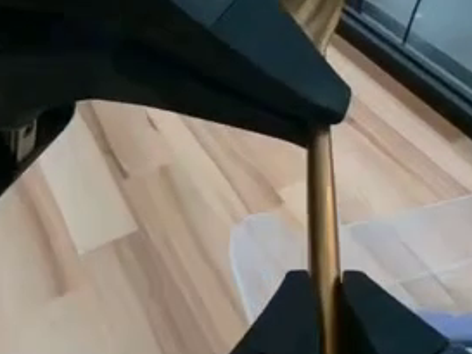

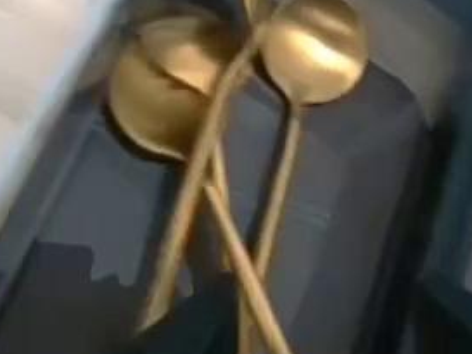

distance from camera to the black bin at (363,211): 8.3 inches
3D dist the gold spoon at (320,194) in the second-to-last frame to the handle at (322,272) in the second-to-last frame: 0.7 inches
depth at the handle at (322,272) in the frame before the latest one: 4.0 inches
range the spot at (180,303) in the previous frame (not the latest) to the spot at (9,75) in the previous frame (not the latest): 8.8 inches
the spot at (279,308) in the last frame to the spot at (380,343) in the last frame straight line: 1.7 inches
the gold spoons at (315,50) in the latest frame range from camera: 7.8 inches
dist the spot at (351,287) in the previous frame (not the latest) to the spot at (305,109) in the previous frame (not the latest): 1.8 inches
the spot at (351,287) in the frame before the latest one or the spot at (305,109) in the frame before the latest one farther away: the spot at (305,109) in the frame before the latest one
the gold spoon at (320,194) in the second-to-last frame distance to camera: 4.5 inches
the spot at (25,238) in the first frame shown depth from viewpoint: 15.1 inches
